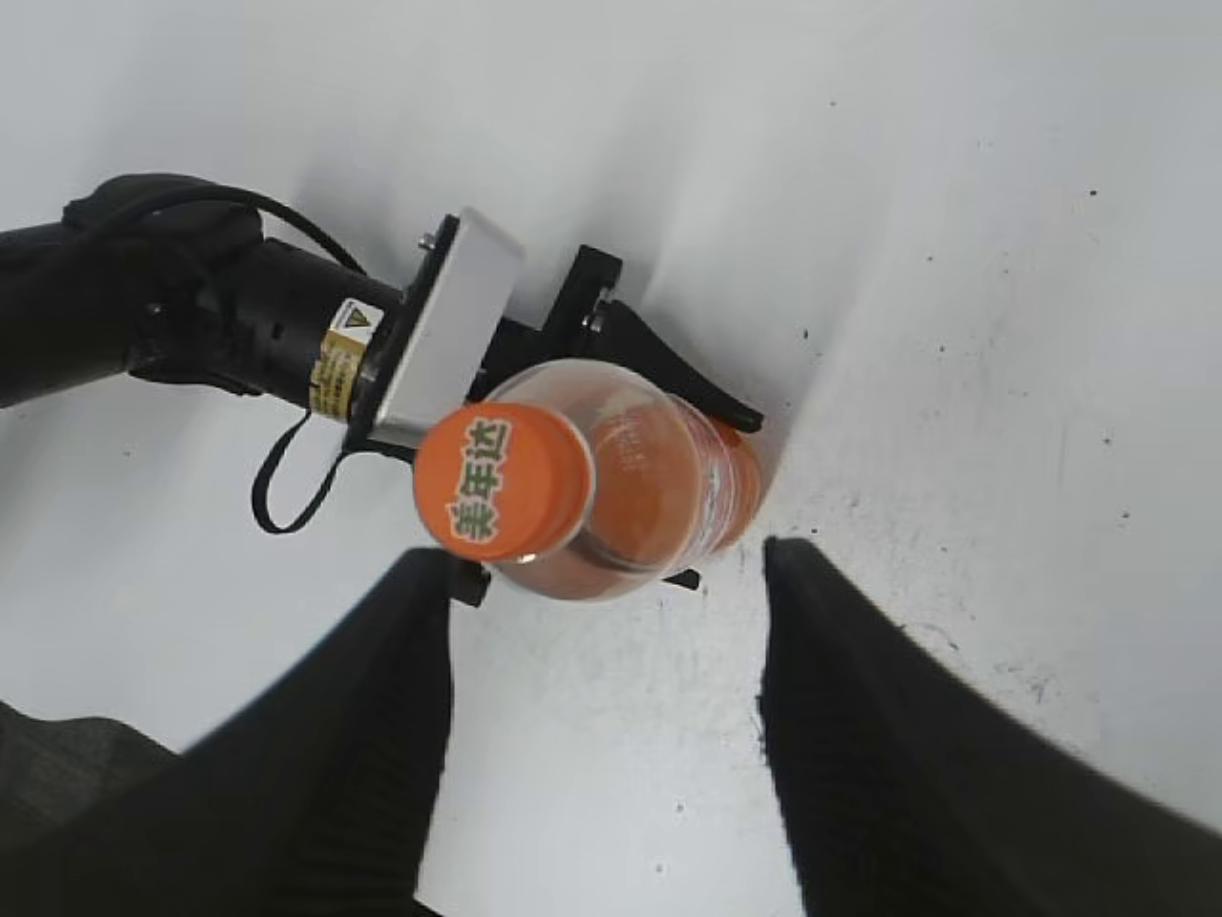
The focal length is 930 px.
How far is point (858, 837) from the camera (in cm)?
8.2
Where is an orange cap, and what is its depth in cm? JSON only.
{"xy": [503, 469], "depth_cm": 16.3}
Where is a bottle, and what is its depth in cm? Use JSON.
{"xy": [583, 482], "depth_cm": 17.5}
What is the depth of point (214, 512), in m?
0.458
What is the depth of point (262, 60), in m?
0.464
